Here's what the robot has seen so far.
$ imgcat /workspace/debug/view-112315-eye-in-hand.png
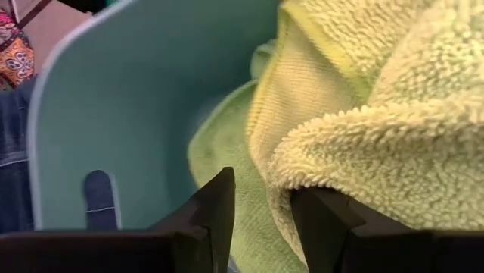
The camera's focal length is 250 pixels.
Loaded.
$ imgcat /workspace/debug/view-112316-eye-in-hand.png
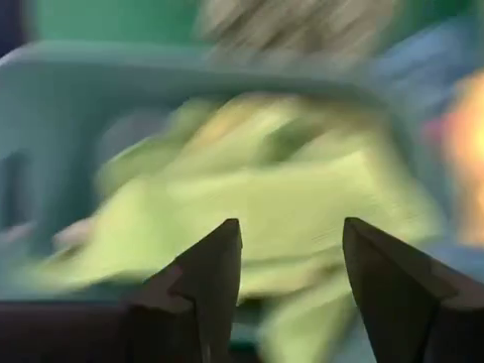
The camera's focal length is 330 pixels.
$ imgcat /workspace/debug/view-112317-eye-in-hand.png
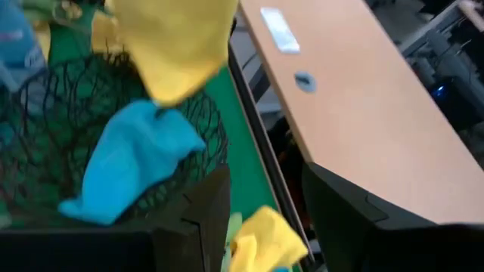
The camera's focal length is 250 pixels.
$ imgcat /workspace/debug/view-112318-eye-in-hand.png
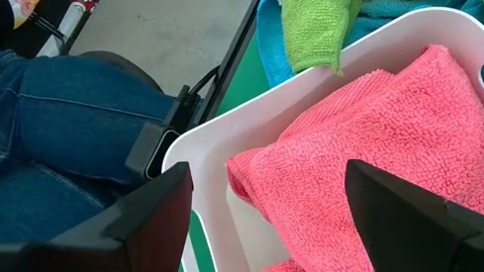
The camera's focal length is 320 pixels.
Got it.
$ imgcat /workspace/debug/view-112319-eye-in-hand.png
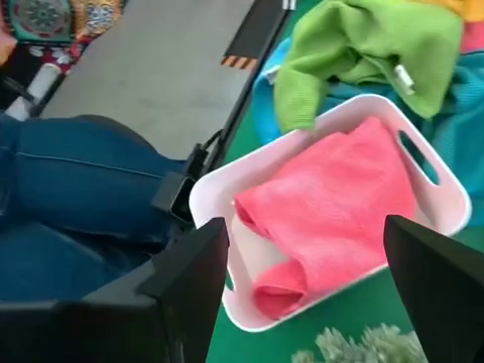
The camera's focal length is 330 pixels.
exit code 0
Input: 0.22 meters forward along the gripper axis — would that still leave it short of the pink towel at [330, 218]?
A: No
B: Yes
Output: A
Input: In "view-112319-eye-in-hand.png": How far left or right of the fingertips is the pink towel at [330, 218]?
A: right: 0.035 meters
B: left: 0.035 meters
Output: A
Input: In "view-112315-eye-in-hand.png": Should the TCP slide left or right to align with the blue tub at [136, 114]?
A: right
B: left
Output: B
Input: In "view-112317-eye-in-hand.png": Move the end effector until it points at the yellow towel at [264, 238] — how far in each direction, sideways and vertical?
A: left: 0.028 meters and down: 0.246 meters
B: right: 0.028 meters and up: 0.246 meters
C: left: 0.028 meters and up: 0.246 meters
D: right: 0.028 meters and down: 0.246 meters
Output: D
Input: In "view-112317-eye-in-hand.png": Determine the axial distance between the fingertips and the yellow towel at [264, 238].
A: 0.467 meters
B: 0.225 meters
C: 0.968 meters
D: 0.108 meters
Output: B
